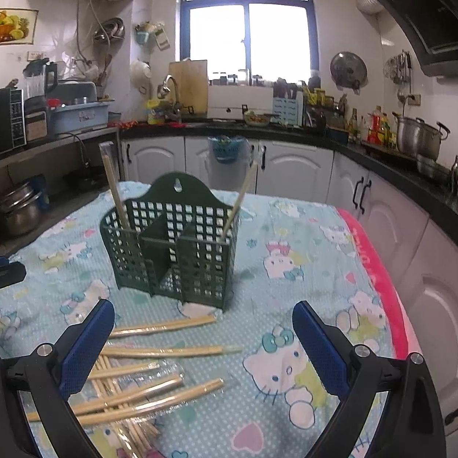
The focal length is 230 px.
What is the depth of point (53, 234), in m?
0.478
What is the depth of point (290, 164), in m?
1.068
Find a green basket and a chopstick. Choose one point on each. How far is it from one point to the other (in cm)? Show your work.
Green basket: pixel (186, 272), depth ≈ 27.7 cm
Chopstick: pixel (147, 408), depth ≈ 16.5 cm
Difference across the image ≈ 12.3 cm
Depth difference = 27.7 - 16.5 = 11.2 cm
Distance = sqrt(difference across the image^2 + depth difference^2) = sqrt(12.3^2 + 11.2^2) = 16.6 cm
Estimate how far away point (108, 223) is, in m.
0.294
